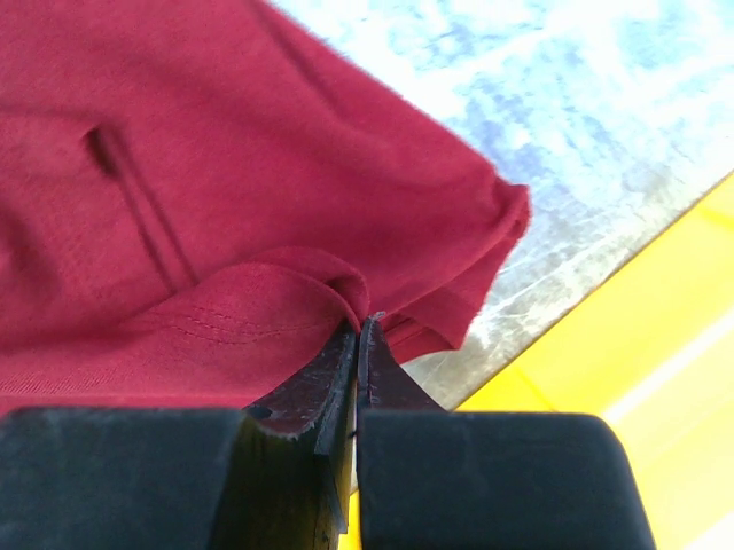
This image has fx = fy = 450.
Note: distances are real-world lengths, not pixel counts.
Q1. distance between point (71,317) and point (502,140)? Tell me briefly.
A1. About 17.1 centimeters.

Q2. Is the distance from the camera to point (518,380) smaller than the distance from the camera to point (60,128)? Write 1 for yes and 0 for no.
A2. 0

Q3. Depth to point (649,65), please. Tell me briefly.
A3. Approximately 18.9 centimeters.

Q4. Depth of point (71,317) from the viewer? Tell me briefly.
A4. Roughly 14.8 centimeters.

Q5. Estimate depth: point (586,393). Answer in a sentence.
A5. Its depth is about 20.9 centimeters.

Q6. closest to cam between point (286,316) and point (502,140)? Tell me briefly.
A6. Closer: point (286,316)

